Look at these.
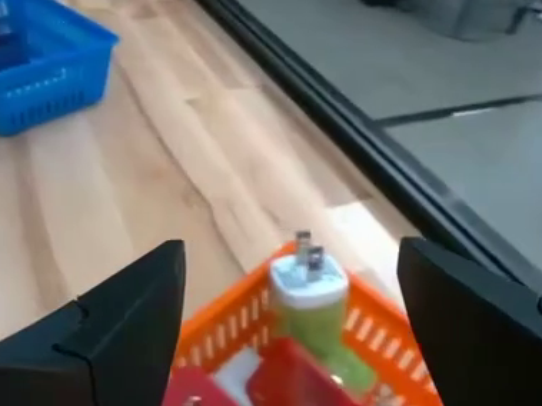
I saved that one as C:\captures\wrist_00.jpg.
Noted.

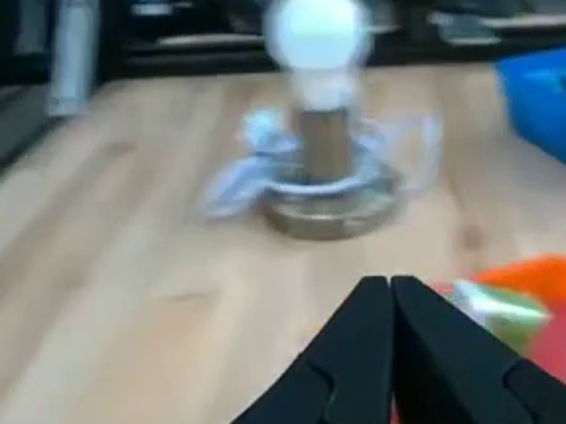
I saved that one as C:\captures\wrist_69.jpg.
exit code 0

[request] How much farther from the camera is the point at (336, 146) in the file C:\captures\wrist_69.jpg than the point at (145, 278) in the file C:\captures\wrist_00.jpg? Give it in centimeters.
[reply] 34.0 cm
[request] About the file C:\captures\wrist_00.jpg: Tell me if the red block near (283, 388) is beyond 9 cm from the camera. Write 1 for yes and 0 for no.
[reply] 1
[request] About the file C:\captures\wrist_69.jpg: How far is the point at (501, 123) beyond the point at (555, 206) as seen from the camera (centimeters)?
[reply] approximately 12.4 cm
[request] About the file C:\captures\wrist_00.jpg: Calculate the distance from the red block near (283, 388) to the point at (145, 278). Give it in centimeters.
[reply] approximately 10.2 cm
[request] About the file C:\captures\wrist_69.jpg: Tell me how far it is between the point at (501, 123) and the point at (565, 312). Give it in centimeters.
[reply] approximately 32.8 cm
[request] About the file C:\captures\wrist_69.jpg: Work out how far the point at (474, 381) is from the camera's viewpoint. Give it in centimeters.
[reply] approximately 6.7 cm
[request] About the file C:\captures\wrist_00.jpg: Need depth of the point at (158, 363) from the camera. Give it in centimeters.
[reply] approximately 8.5 cm
